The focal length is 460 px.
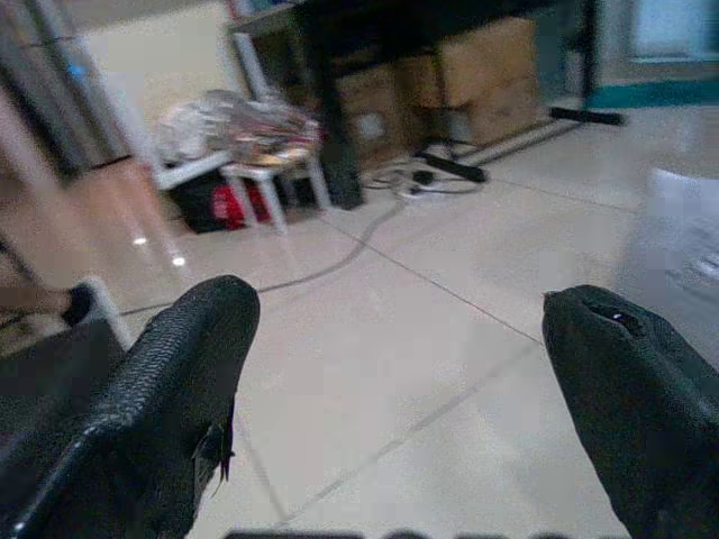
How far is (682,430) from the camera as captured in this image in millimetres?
61

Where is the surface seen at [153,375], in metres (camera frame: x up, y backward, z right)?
(-0.015, -0.063, -0.029)

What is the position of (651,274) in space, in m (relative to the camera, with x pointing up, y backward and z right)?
(-0.008, -0.558, 0.347)

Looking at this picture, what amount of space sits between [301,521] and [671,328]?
75.6 centimetres

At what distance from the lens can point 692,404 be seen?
0.062m

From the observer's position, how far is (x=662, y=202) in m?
0.593

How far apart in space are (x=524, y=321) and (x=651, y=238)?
41.3 cm

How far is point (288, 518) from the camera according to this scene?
2.367 ft

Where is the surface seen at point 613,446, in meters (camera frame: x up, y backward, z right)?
(-0.029, -0.074, 0.040)

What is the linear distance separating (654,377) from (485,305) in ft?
3.256

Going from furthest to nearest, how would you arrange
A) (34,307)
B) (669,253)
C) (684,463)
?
(34,307) > (669,253) > (684,463)

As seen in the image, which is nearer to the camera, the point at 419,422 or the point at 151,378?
the point at 151,378

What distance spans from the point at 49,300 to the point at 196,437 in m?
1.211

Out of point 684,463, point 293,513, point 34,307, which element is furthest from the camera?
point 34,307

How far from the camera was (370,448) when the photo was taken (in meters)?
0.794

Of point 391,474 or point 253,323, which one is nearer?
point 253,323

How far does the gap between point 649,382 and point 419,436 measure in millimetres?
775

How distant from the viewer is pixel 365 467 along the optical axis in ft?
2.508

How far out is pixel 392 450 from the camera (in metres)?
0.780

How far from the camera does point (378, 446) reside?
79.3cm

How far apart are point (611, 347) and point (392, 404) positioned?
0.820 meters

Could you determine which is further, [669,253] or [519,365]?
[519,365]

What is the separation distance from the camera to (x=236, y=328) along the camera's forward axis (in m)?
0.087
